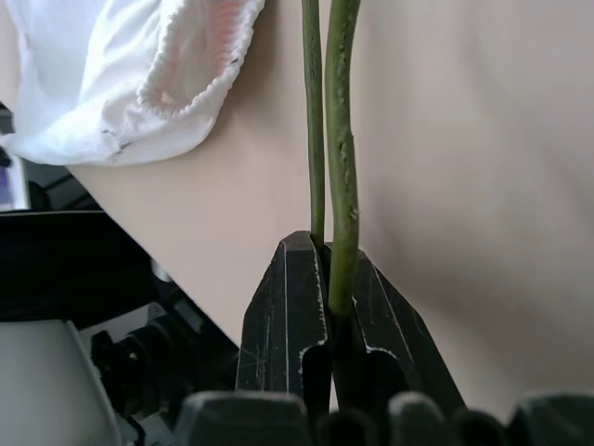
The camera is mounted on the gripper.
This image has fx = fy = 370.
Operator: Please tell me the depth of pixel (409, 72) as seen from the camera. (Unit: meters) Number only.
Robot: 0.106
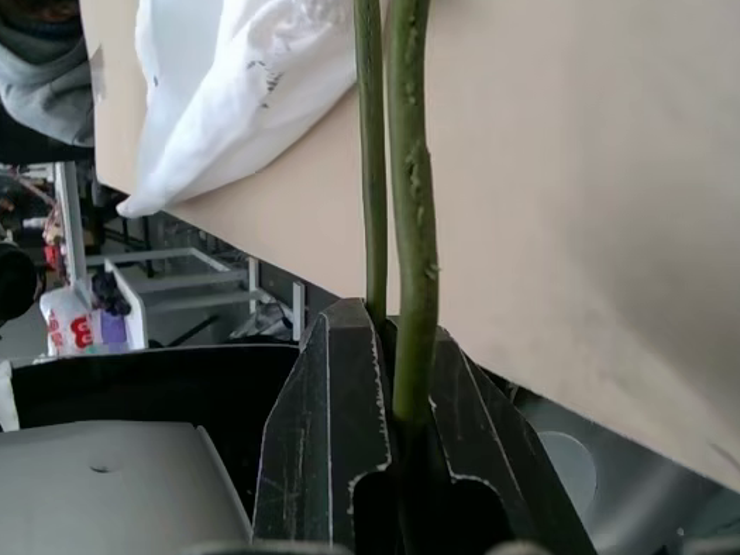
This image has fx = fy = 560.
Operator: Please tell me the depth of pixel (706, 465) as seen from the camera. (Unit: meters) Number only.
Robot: 0.128
